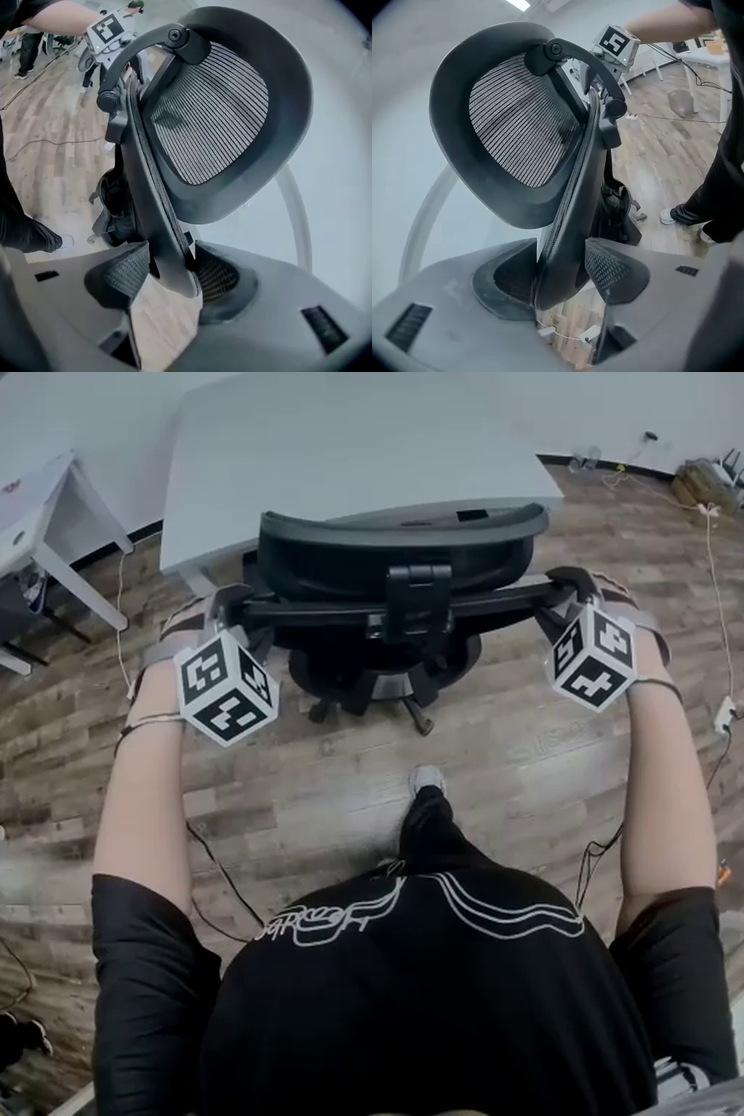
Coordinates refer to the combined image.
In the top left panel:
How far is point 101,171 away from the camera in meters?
0.877

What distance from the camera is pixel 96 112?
3.413 ft

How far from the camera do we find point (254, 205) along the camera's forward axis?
1147 mm

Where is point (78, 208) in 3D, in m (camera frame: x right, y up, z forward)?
(-0.825, -0.177, 0.612)

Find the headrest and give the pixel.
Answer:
[209,116]

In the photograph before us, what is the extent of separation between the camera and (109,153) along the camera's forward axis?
1014mm

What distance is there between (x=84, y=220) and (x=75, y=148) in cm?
70.8

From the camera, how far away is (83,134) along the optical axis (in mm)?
826

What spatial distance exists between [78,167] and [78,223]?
493 millimetres

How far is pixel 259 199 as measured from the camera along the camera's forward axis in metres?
1.126

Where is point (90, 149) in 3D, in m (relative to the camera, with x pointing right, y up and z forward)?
(-0.971, 0.384, 0.850)

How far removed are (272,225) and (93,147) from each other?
209.9 centimetres

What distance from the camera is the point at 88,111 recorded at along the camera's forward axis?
0.932 metres

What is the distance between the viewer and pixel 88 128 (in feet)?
2.932
